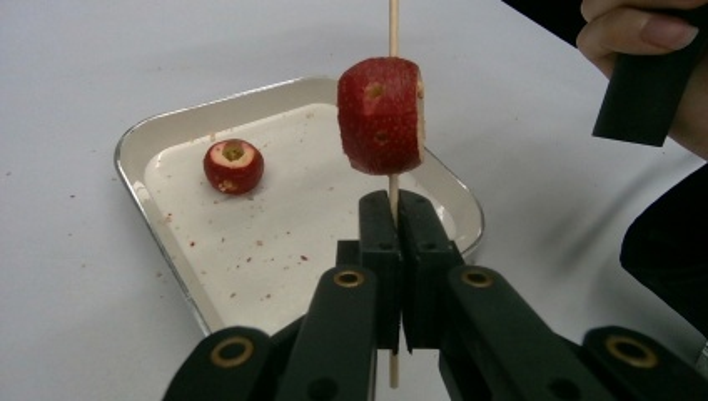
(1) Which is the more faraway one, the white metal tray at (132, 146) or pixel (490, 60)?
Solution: Pixel (490, 60)
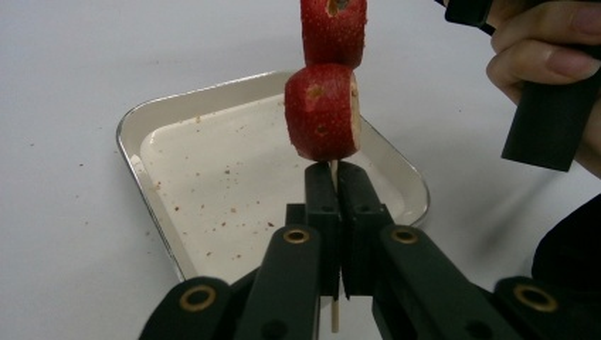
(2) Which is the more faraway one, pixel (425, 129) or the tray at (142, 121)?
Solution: Pixel (425, 129)
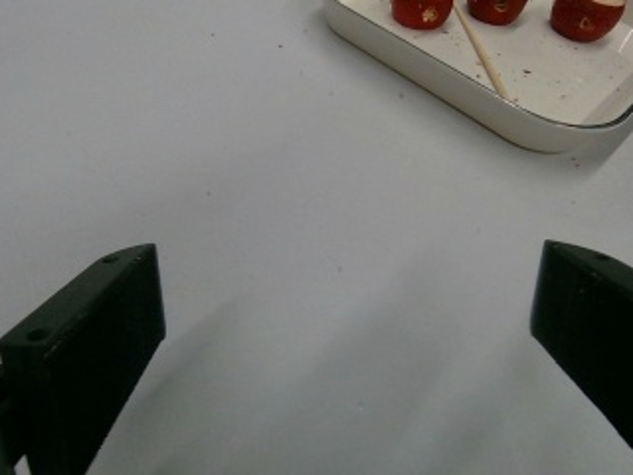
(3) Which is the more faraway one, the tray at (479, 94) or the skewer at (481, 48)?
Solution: The skewer
